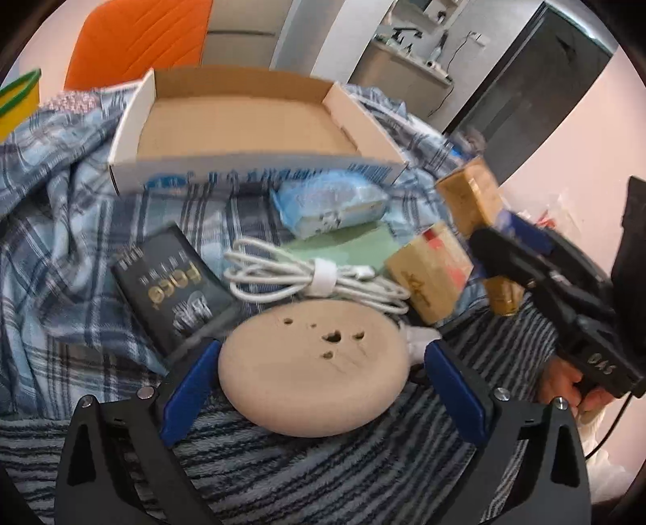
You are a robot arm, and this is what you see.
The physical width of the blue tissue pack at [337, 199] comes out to 4 cm.
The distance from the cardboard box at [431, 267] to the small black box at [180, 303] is 15 cm.
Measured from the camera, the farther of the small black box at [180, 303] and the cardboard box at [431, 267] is the cardboard box.
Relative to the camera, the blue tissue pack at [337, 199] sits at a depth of 15 cm.
